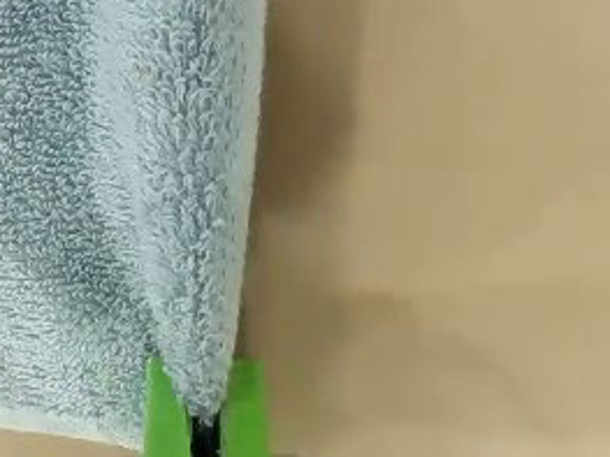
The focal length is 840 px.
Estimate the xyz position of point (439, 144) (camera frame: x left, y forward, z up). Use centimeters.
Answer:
(-2.3, 14.3, 1.4)

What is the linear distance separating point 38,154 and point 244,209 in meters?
0.038

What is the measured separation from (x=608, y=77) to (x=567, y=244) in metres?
0.032

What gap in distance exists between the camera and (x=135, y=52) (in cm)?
12.4

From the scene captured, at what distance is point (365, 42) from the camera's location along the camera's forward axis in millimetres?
135

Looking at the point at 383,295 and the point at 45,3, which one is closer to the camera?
the point at 45,3

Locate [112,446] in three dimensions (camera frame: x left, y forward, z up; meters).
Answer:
(0.039, 0.167, -0.046)

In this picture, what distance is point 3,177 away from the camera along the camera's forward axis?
14.2 centimetres

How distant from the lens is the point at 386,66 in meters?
0.137

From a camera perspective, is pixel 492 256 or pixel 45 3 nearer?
pixel 45 3

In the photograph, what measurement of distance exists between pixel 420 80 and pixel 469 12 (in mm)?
14

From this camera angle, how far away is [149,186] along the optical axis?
0.426 ft

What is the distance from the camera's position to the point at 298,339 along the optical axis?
0.158 metres

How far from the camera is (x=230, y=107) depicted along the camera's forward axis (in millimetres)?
125

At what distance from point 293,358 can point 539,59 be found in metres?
0.071

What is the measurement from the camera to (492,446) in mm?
169

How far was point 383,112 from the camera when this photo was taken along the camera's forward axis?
14.0 cm

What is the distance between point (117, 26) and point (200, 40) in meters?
0.016

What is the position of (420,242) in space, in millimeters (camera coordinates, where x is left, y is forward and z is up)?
(-21, 150, -3)

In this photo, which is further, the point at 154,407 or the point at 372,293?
the point at 372,293

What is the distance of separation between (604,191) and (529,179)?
0.015 meters
